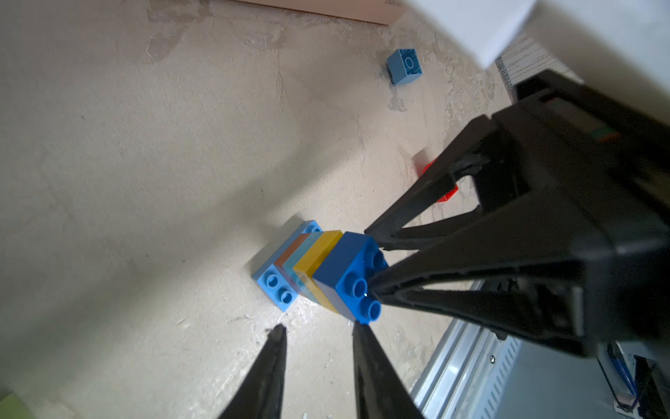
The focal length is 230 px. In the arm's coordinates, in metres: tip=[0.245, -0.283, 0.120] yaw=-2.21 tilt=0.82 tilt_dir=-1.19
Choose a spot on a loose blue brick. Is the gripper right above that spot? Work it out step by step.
Loose blue brick: at (404, 67)
Where the gripper would land: (261, 299)
Offset right in the picture ≈ 0.148 m
Offset up in the picture ≈ 0.231 m
Picture right, in the arm's axes = (cos(yaw), sin(yaw)) = (cos(-2.21), sin(-2.21)) = (-0.597, -0.803)
Picture up, in the arm's axes = (-sin(yaw), cos(yaw)) = (0.803, -0.597)
Move = offset right × picture right + offset up × picture up = 0.148 × (-0.597, -0.803) + 0.231 × (0.803, -0.597) = (0.097, -0.257) m
New position = tip + move = (0.245, -0.283) + (0.097, -0.257) = (0.342, -0.540) m
Length of the move = √(0.097² + (-0.257)²) = 0.275 m
Lined up (within 0.02 m)? 0.275 ≥ 0.02, so no
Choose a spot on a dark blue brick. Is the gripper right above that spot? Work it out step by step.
Dark blue brick: at (348, 272)
Where the gripper would land: (261, 299)
Offset right in the picture ≈ 0.018 m
Offset up in the picture ≈ 0.023 m
Picture right, in the arm's axes = (cos(yaw), sin(yaw)) = (cos(-2.21), sin(-2.21)) = (-0.597, -0.803)
Picture up, in the arm's axes = (-sin(yaw), cos(yaw)) = (0.803, -0.597)
Move = offset right × picture right + offset up × picture up = 0.018 × (-0.597, -0.803) + 0.023 × (0.803, -0.597) = (0.008, -0.028) m
New position = tip + move = (0.245, -0.283) + (0.008, -0.028) = (0.253, -0.311) m
Length of the move = √(0.008² + (-0.028)²) = 0.029 m
Lined up (within 0.02 m)? 0.029 ≥ 0.02, so no
